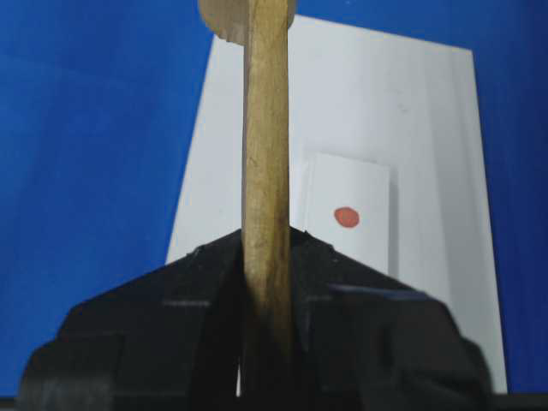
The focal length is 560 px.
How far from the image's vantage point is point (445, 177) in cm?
41.3

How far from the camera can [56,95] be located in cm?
40.3

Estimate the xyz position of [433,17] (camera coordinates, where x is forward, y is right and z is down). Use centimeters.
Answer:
(49.5, 14.5, -17.5)

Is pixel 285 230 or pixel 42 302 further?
pixel 42 302

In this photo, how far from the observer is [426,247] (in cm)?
38.5

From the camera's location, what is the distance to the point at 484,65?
0.481m

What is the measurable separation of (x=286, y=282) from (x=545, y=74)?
460 mm

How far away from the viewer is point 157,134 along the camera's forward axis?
401mm

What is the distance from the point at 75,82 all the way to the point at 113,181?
0.090 meters

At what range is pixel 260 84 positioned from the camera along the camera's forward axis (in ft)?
0.439

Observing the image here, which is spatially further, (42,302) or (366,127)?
(366,127)

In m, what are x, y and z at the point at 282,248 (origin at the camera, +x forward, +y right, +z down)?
(0.123, 0.003, 0.008)

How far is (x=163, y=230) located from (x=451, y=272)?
19.7 centimetres

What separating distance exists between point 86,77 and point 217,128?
0.107 metres

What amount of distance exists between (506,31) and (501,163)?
148 mm

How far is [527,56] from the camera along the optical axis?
49.6 centimetres

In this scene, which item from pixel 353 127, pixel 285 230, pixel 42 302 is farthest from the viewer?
pixel 353 127

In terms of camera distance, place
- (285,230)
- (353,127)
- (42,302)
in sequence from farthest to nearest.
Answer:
(353,127), (42,302), (285,230)

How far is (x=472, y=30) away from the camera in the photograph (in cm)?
49.8

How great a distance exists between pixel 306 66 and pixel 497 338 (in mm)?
244

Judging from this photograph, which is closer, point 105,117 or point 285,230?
point 285,230

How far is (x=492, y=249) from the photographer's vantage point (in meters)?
0.393

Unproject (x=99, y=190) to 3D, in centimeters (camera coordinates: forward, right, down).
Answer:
(37.4, -11.5, -1.5)
